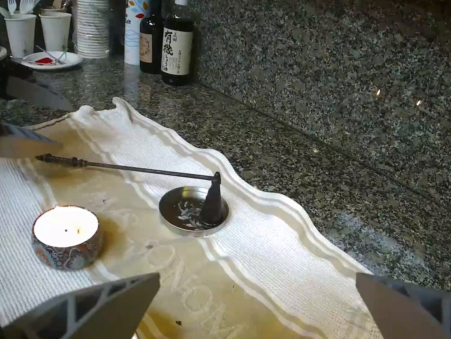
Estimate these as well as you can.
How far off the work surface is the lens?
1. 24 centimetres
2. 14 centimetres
1
